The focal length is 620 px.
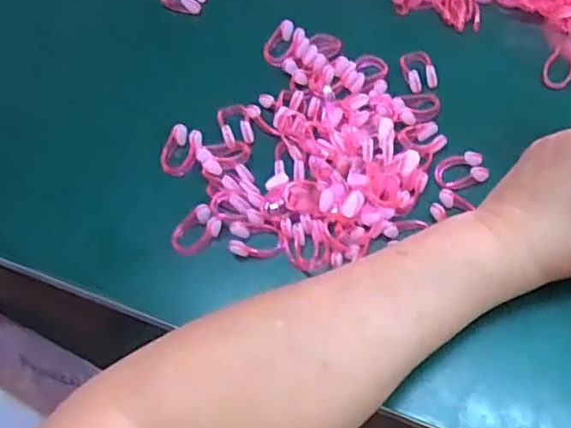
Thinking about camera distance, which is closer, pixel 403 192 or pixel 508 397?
pixel 508 397

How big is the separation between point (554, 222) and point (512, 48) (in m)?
0.202

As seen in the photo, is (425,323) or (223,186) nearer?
(425,323)

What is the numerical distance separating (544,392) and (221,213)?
0.234 metres

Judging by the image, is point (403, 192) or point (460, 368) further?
point (403, 192)

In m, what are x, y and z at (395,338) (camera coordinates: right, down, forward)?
(0.058, 0.065, 0.316)

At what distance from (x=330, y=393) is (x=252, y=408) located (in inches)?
1.54

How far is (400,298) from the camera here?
0.324 meters

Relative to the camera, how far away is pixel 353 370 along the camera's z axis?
1.025 ft

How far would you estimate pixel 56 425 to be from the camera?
12.24 inches

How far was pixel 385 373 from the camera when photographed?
1.054 ft

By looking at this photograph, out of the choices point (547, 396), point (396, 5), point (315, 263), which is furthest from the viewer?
point (396, 5)

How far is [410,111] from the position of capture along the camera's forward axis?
0.442 m

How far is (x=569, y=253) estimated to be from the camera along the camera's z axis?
0.331 metres

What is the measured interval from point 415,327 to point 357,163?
141 mm

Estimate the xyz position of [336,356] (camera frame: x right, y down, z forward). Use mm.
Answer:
(27, 72, 312)

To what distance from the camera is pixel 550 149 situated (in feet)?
1.151

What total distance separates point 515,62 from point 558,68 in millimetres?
37

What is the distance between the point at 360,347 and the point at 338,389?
0.94 inches

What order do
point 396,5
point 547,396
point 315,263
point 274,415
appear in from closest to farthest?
point 274,415, point 547,396, point 315,263, point 396,5

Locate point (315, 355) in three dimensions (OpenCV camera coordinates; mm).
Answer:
(16, 72, 313)

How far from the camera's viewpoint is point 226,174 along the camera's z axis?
439 millimetres

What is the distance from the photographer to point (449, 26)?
0.490 meters
